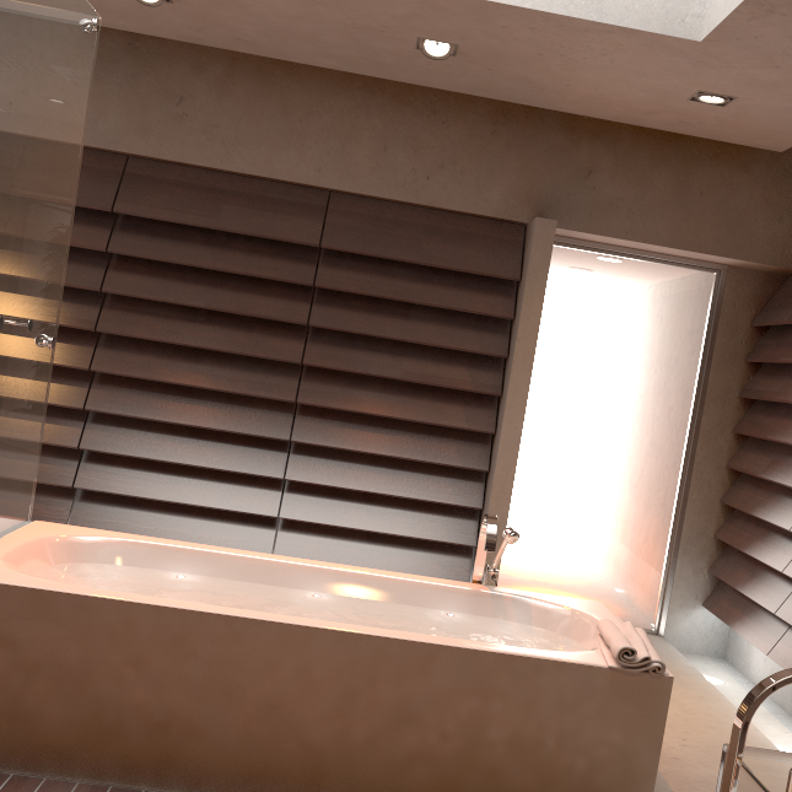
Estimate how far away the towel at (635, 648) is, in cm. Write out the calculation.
Opposite edges: (598, 622), (663, 671)
Real size ≈ 23.6 cm
Apparent size = √((663 − 598)² + (671 − 622)²) = 81 px
Focal length ≈ 1090 px
Distance from the camera = focal length × real size ÷ apparent size = 1090 × 23.6 ÷ 81 = 317.6 cm
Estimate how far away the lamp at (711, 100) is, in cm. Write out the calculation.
Opposite edges: (692, 95), (730, 102)
Real size ≈ 16.1 cm
Apparent size = √((730 − 692)² + (102 − 95)²) = 39 px
Distance from the camera = focal length × real size ÷ apparent size = 1090 × 16.1 ÷ 39 = 450.0 cm
